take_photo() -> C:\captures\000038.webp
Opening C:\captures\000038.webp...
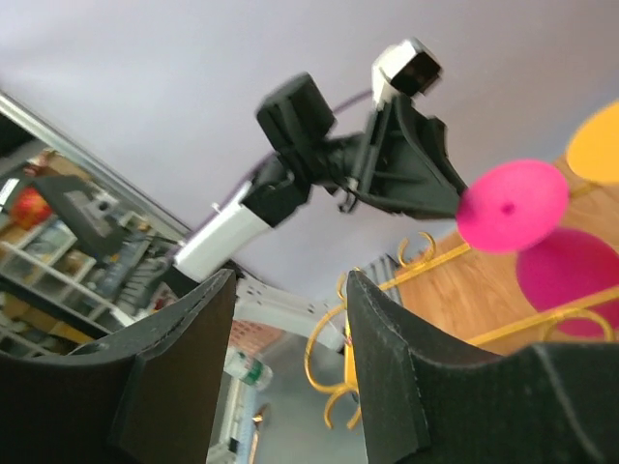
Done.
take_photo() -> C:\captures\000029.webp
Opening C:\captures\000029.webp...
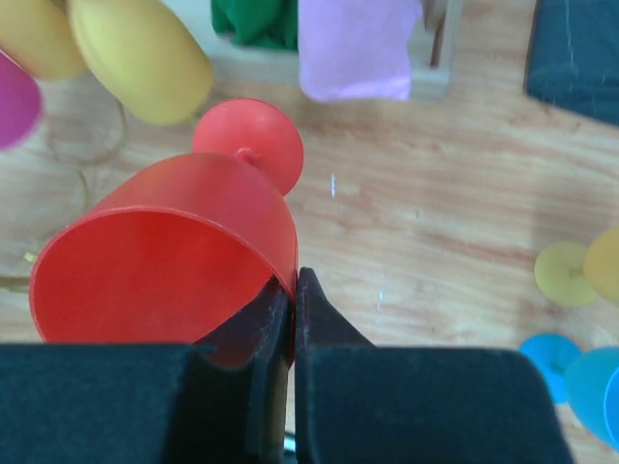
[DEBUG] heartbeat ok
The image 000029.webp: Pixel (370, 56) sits 30 cm from the camera.
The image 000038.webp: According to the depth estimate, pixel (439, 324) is 69 cm from the camera.
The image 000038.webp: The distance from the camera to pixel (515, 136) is 77 cm.
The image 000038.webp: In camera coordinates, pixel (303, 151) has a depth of 40 cm.
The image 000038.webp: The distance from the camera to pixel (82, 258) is 379 cm.
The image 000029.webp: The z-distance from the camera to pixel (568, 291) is 44 cm.
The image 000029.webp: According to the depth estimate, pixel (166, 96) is 31 cm from the camera.
